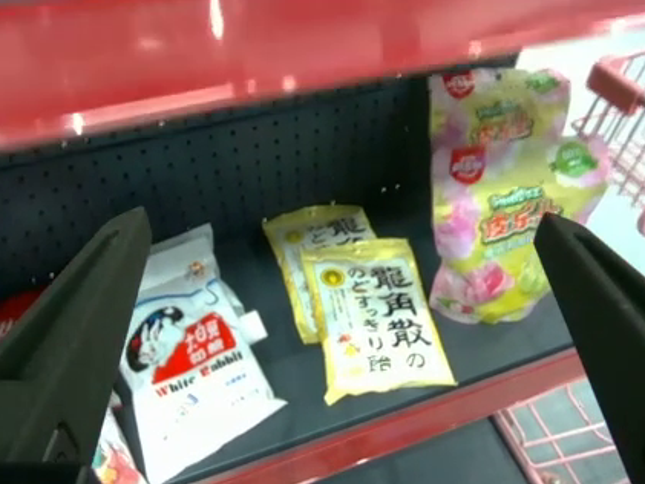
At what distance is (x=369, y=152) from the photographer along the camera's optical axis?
25.12 inches

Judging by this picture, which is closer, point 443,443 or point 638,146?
point 638,146

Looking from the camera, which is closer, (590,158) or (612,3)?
(612,3)

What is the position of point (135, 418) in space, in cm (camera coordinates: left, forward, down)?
(17.6, 46.3, 16.6)

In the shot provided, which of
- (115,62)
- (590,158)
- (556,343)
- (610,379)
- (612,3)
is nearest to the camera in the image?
(610,379)

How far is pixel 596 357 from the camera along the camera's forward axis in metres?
0.104

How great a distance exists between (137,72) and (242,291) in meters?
0.446

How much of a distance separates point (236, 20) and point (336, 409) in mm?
409

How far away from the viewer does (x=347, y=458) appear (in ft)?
1.619

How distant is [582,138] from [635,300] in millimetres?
440

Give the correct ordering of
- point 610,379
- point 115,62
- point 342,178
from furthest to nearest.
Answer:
point 342,178
point 115,62
point 610,379

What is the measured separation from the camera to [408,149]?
0.656 metres

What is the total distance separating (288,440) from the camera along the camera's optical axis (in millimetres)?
473

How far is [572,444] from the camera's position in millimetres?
874

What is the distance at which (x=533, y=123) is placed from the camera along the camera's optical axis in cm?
59.7

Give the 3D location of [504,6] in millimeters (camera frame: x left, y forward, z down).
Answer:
(-66, 187, -86)

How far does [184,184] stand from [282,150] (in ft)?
0.393

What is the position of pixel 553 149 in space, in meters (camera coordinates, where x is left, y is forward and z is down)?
(-0.216, 0.480, -0.087)

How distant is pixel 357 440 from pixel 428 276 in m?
0.206

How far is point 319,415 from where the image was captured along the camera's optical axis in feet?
1.603

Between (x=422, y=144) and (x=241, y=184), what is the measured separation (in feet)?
0.785

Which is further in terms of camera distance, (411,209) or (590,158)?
(411,209)

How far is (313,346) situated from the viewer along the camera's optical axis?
1.760ft
